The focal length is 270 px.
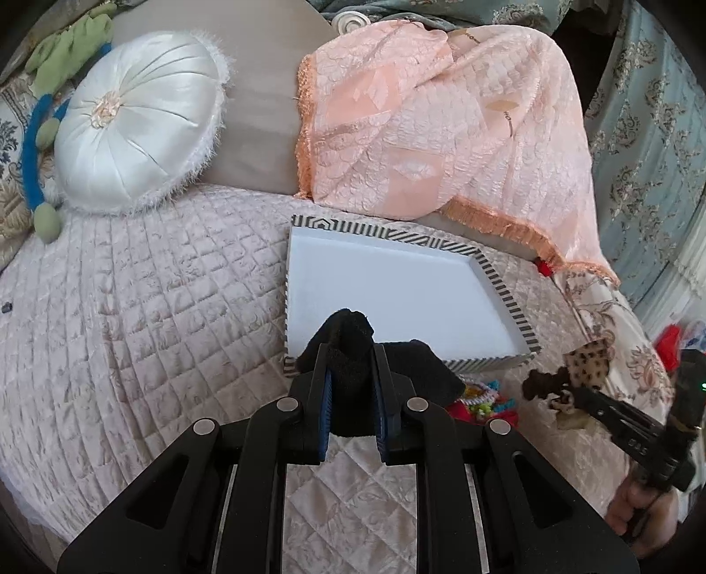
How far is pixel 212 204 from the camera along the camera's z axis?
40.9cm

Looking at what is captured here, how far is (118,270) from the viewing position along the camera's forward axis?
25.5 cm

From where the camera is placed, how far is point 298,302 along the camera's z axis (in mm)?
301

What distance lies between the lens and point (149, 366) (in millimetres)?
195

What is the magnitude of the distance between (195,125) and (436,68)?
463mm

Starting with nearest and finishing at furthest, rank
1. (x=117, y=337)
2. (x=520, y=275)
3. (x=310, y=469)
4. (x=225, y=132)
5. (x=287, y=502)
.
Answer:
(x=287, y=502), (x=310, y=469), (x=117, y=337), (x=225, y=132), (x=520, y=275)

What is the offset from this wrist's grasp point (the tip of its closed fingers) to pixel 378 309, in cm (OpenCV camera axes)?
(3.5, -1.1, 19.2)

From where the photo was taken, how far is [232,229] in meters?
0.372

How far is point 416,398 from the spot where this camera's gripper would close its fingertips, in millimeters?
53

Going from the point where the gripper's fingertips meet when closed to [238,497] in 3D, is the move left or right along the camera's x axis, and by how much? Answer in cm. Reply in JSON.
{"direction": "left", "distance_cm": 2.5}

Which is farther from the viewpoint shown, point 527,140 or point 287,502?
point 527,140

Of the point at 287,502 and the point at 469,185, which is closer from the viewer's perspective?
the point at 287,502

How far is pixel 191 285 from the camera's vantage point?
0.919ft

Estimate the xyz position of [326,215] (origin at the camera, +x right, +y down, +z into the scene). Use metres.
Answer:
(-0.040, -0.129, 0.463)

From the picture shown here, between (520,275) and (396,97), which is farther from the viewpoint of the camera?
(520,275)

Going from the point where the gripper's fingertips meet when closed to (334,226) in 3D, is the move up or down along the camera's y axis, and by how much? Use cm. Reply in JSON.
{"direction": "up", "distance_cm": 12.7}

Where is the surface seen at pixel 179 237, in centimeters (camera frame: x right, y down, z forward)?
(-24.1, -7.4, 32.8)

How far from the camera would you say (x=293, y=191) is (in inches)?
20.23

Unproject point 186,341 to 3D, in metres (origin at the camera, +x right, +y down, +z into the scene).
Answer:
(-0.159, 0.050, 0.230)

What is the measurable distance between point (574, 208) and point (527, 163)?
22.9 centimetres

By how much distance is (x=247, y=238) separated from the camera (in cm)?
36.6

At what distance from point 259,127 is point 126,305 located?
395mm

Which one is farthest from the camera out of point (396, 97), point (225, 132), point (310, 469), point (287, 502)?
point (225, 132)

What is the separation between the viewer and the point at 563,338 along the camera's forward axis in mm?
396

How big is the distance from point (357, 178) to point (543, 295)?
0.466 meters

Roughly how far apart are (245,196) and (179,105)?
21.9cm

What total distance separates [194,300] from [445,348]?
296 mm
